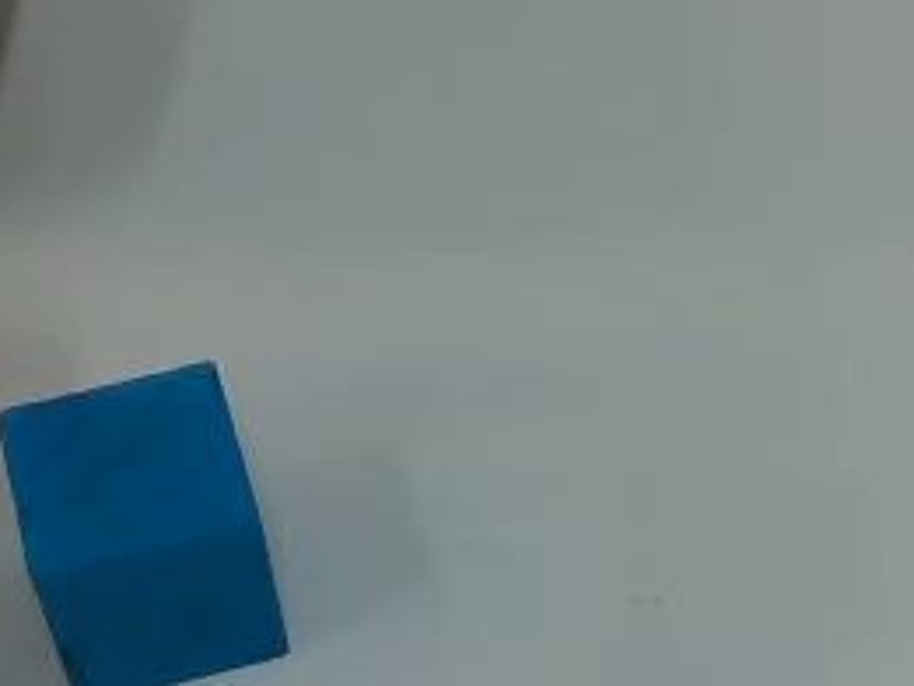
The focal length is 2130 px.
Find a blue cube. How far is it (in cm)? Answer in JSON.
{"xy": [145, 530], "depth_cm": 44.3}
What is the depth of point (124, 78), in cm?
61.8
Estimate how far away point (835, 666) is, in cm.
47.4
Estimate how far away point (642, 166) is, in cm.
58.4
